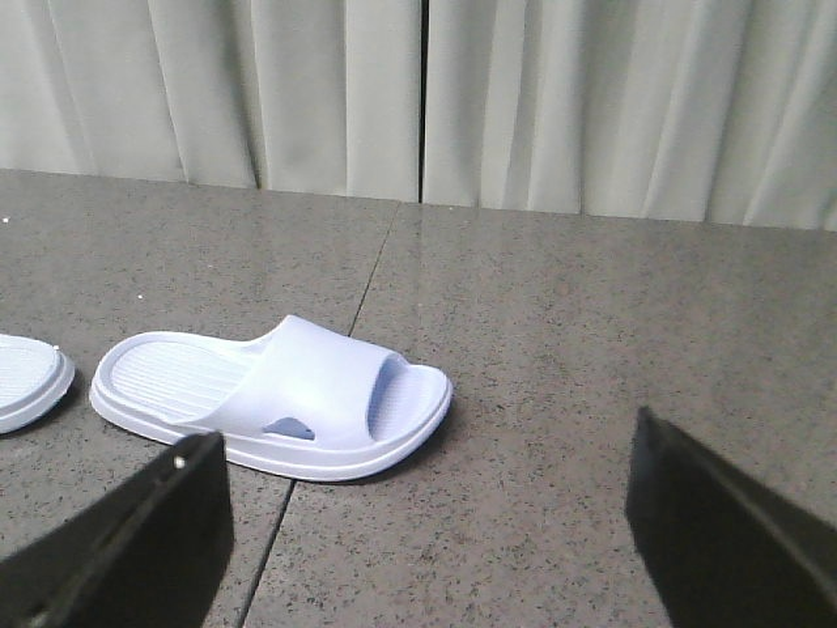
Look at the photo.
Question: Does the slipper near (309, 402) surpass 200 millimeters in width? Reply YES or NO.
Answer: NO

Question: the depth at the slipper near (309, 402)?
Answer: Roughly 15.6 inches from the viewpoint.

